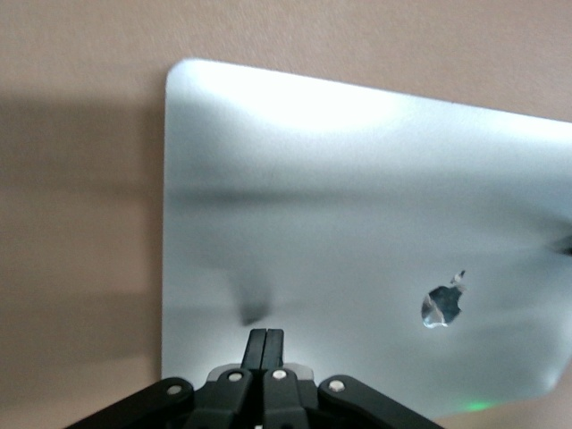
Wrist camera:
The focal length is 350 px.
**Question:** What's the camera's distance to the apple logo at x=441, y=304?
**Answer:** The z-distance from the camera to the apple logo at x=441, y=304 is 21.5 centimetres.

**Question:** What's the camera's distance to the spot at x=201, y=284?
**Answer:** The z-distance from the camera to the spot at x=201, y=284 is 16.3 centimetres.

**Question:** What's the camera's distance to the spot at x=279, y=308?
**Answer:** The z-distance from the camera to the spot at x=279, y=308 is 18.0 centimetres.

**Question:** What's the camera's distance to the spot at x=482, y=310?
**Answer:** The z-distance from the camera to the spot at x=482, y=310 is 22.9 centimetres.

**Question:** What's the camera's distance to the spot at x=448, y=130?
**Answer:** The z-distance from the camera to the spot at x=448, y=130 is 17.4 centimetres.

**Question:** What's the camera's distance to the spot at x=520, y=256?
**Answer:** The z-distance from the camera to the spot at x=520, y=256 is 22.2 centimetres.

